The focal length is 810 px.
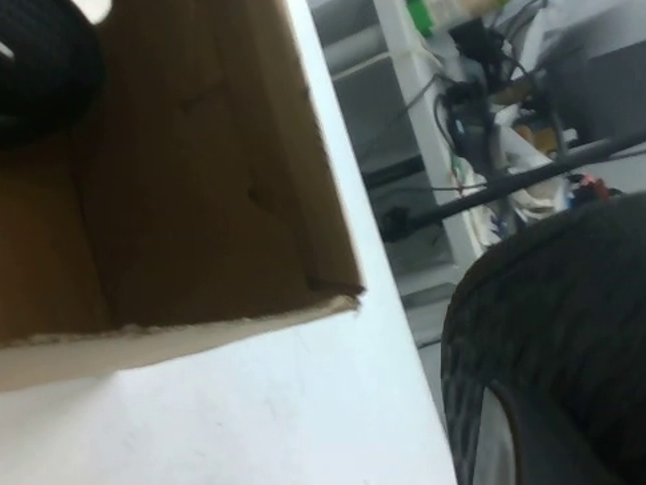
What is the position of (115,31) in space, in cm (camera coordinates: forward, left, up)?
(36.6, 9.3, 9.5)

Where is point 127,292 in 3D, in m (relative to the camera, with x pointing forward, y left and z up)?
(0.369, 0.090, -0.023)

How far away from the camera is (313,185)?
337 mm

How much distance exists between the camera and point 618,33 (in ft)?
6.807

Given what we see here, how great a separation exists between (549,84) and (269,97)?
1775 mm

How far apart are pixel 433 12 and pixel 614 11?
68.1cm

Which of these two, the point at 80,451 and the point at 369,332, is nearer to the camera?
the point at 80,451

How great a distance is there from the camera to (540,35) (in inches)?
69.11

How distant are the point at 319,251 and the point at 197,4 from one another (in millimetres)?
117

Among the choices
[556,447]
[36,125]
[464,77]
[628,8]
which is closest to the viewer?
[556,447]

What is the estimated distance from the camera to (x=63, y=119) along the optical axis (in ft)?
1.128

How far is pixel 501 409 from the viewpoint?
0.331 feet

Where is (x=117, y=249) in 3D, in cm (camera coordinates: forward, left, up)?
(37.1, 9.5, -0.3)

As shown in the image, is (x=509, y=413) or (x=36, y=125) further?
(x=36, y=125)

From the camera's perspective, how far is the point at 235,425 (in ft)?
1.475

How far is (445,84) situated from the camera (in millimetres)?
1454

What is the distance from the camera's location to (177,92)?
35.5cm

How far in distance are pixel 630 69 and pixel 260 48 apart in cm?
184.3

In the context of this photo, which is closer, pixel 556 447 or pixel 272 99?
pixel 556 447

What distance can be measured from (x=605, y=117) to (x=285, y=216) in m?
1.850

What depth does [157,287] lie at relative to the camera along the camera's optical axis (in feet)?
1.190

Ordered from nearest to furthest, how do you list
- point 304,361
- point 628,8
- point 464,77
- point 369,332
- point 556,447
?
point 556,447, point 304,361, point 369,332, point 464,77, point 628,8

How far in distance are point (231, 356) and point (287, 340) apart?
8.0 centimetres
